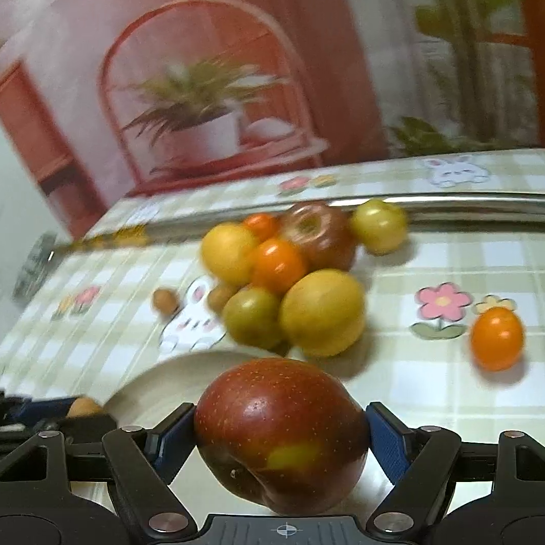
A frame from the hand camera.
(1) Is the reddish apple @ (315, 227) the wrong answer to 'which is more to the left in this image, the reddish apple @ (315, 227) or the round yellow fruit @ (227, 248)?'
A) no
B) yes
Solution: B) yes
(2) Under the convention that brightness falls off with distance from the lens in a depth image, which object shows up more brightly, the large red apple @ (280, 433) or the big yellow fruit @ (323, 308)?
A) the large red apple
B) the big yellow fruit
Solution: A) the large red apple
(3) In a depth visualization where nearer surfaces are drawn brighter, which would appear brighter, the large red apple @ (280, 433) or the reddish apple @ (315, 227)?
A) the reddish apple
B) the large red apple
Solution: B) the large red apple
